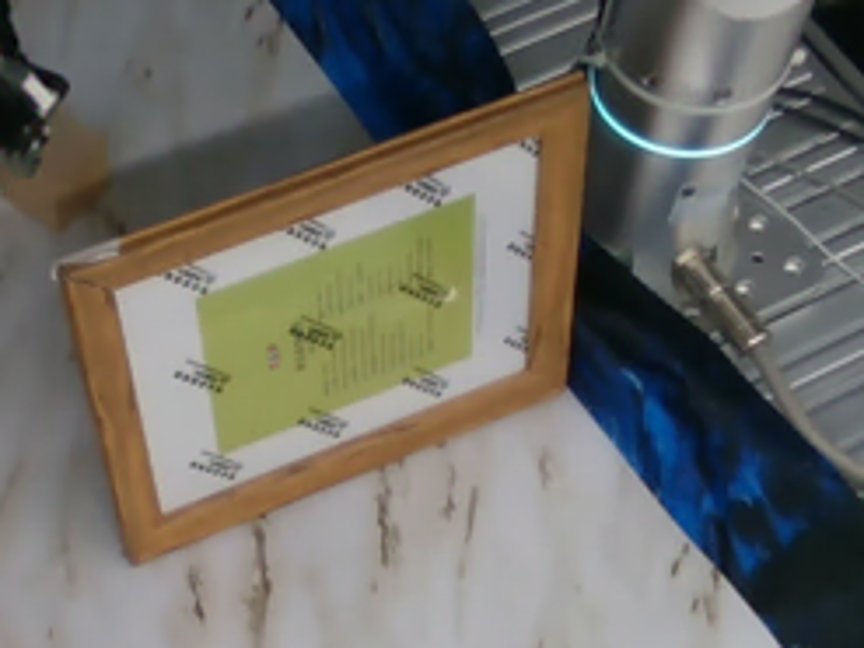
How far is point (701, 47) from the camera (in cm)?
99.3
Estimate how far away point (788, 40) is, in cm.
100.4
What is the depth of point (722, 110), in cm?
103.9
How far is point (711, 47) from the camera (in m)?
0.991
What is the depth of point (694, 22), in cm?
97.9
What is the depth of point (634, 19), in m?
1.014
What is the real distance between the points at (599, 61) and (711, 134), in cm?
9.0
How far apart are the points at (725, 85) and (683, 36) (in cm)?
4.9
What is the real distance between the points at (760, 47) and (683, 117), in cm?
6.9
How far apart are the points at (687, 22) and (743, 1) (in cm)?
3.7
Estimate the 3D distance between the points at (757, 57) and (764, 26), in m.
0.028
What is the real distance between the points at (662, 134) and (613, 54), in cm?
6.2
